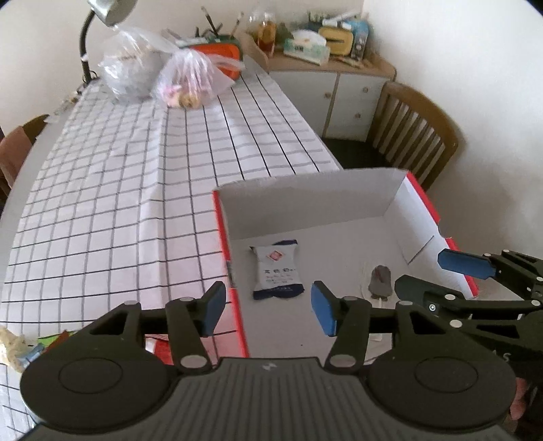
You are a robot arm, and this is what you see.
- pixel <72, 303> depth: 10.7 inches
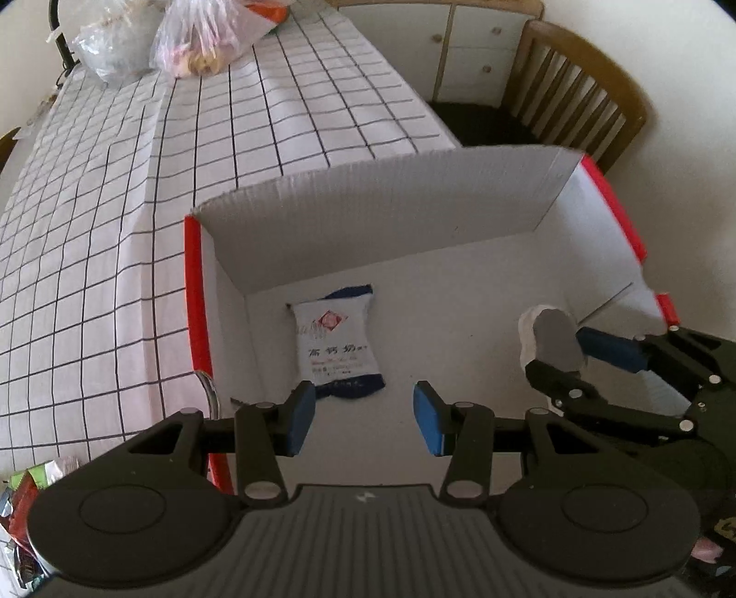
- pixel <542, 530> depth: 1.7 inches
